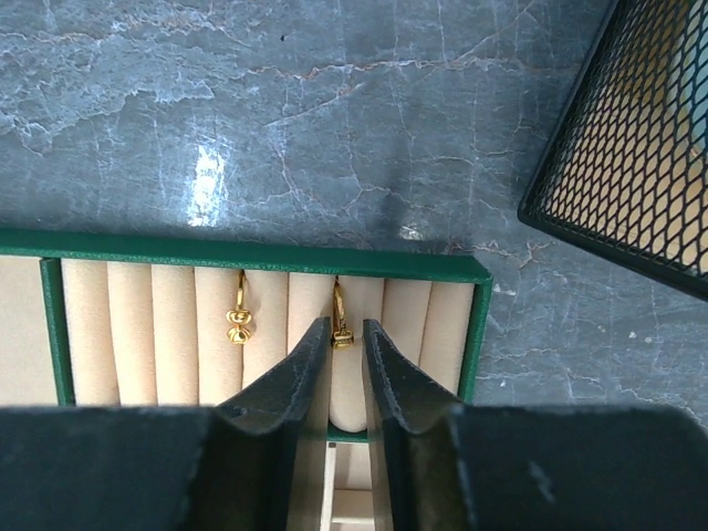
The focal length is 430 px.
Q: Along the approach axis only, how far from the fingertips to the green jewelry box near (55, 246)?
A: I'd say 1.9 cm.
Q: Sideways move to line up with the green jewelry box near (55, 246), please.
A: About 9.8 cm left.
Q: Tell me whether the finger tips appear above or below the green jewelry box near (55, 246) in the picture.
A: The finger tips appear below the green jewelry box near (55, 246) in the picture.
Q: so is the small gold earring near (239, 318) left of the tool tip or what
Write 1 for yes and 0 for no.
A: 1
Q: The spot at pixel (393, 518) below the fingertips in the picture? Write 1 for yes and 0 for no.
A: 1.
